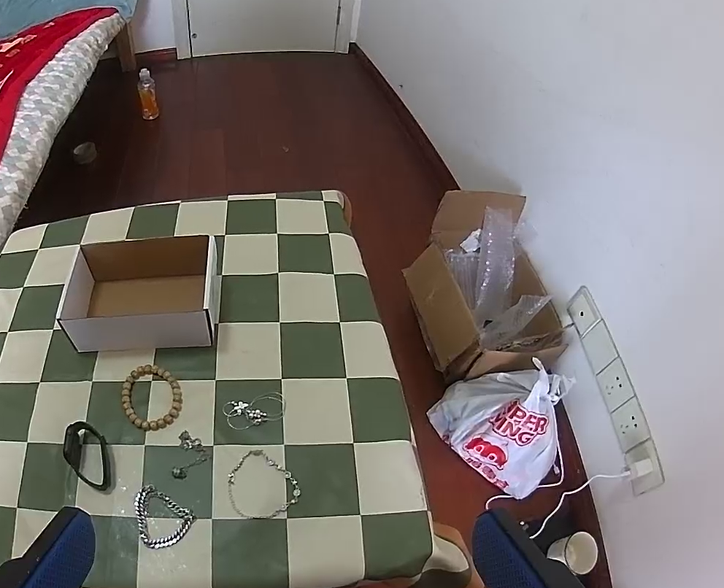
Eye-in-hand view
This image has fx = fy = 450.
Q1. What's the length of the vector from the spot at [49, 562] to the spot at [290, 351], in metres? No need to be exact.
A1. I get 0.45 metres.

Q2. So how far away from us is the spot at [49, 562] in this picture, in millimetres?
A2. The spot at [49, 562] sits about 62 millimetres away.

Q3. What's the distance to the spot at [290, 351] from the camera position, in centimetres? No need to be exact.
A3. Estimated at 51 centimetres.

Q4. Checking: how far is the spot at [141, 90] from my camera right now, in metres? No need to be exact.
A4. About 1.49 metres from the camera.

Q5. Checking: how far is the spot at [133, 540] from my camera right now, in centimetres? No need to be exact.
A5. The spot at [133, 540] sits about 34 centimetres away.

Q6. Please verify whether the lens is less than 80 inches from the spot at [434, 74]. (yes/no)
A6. yes

